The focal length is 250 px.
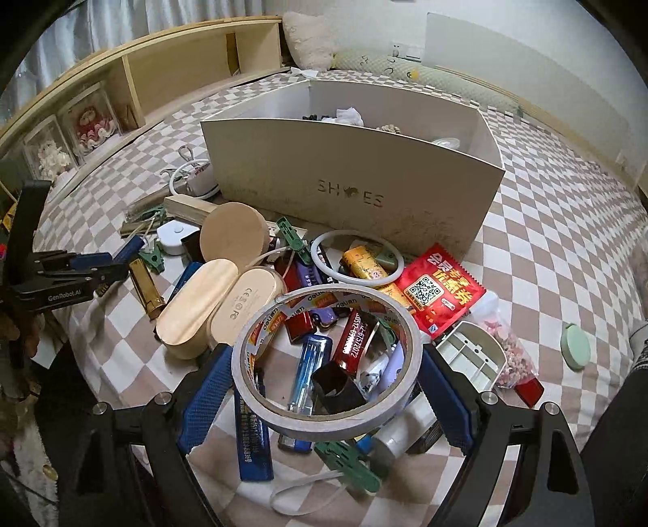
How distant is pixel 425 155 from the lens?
158mm

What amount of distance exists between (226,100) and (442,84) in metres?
0.86

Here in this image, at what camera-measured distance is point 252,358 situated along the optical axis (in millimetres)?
117

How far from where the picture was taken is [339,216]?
0.24 metres

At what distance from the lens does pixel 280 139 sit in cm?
20.0

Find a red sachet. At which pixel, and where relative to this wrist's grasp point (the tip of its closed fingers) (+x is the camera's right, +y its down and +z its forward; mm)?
[438,288], offset (88, -29, 57)

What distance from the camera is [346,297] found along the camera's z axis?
143 millimetres

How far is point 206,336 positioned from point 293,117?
1.258 feet

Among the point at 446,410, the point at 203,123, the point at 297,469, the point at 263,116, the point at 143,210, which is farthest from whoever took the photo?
the point at 263,116

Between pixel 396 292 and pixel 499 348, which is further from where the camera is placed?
pixel 396 292

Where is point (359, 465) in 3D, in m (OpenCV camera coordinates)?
(0.019, 0.105, 0.111)

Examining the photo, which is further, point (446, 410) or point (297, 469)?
point (297, 469)

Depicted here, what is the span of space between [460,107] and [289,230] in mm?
340

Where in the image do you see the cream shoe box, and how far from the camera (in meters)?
(352, 178), 0.203 meters

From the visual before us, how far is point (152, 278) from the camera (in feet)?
0.68

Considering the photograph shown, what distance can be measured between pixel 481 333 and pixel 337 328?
0.363ft

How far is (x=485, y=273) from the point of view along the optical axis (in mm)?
222

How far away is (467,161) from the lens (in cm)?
14.5

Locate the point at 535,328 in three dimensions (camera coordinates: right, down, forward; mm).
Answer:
(207, 50, 180)
